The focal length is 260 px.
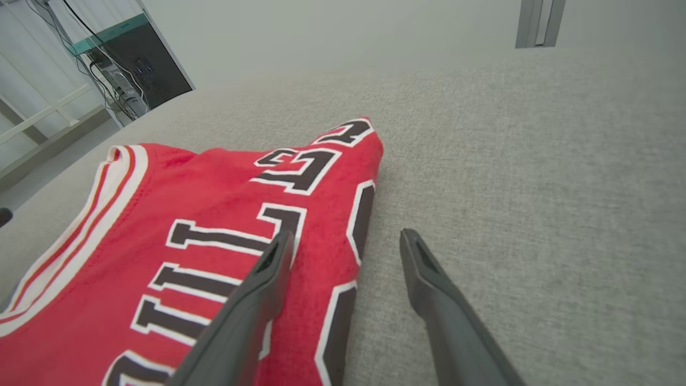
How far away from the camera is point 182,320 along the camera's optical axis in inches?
3.55

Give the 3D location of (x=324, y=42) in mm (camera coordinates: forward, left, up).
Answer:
(618, 45, 406)

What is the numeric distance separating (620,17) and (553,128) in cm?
48.5

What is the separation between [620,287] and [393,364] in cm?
8.4

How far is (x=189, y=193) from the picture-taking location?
0.467ft

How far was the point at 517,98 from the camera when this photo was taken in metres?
0.18

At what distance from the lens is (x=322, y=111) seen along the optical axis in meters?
0.24

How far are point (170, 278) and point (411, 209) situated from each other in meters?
0.11

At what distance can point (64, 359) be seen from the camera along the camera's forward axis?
9.8 centimetres

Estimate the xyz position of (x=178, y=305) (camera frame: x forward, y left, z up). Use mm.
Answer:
(94, 59, -33)

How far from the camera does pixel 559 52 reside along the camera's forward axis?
22.2 cm

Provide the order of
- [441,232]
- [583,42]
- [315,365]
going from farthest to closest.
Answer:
[583,42], [441,232], [315,365]

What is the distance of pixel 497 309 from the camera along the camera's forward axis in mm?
94

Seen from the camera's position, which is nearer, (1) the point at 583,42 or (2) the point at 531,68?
(2) the point at 531,68

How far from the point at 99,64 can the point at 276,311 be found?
79.05 inches

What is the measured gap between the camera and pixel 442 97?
202mm

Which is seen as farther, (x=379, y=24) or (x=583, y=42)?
(x=379, y=24)

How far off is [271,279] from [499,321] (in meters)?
0.08

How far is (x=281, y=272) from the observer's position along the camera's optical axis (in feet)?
0.28

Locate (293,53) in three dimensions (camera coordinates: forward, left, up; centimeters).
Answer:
(67.4, 12.8, 41.2)

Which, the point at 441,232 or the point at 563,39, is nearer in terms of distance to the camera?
the point at 441,232

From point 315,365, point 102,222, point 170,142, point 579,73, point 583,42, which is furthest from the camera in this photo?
point 583,42

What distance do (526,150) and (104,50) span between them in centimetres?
191.9
